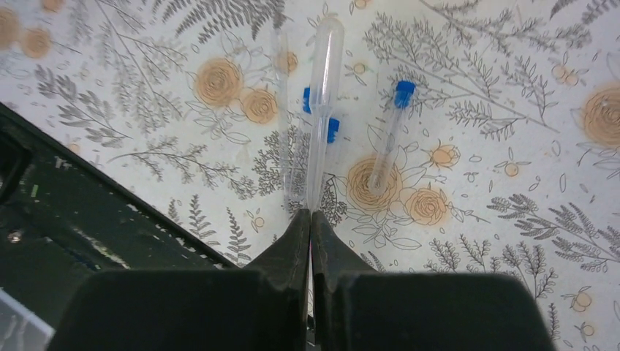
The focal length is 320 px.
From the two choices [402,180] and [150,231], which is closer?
[402,180]

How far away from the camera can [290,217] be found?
242 millimetres

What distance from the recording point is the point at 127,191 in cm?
26.0

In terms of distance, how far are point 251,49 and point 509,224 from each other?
235mm

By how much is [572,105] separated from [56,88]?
0.412 m

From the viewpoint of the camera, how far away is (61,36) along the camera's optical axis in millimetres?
275

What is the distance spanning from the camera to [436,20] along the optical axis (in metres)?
0.236

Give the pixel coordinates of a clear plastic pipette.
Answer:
[322,96]

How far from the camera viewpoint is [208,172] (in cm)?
25.2

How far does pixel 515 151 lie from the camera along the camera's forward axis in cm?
22.4

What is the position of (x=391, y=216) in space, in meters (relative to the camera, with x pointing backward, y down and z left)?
(-0.233, 0.027, -0.058)

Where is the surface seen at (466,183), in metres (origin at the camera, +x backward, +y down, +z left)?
(-0.227, 0.003, -0.111)

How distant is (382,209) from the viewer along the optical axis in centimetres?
23.4

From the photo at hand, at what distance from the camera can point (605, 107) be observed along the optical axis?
218mm

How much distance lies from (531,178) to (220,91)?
0.794ft

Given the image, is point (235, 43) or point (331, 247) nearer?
point (331, 247)

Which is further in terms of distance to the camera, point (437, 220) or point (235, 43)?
point (235, 43)

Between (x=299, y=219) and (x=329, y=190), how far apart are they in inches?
4.51
